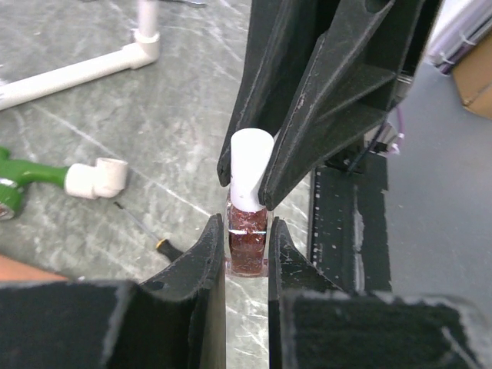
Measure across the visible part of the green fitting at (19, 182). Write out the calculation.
True size ≈ 6.6 cm
Edge pixels: (9, 218), (26, 161)
Size in the image = √((26 − 9)² + (218 − 161)²) = 59 px
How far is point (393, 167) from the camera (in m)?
0.562
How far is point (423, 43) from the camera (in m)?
0.151
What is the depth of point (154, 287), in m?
0.073
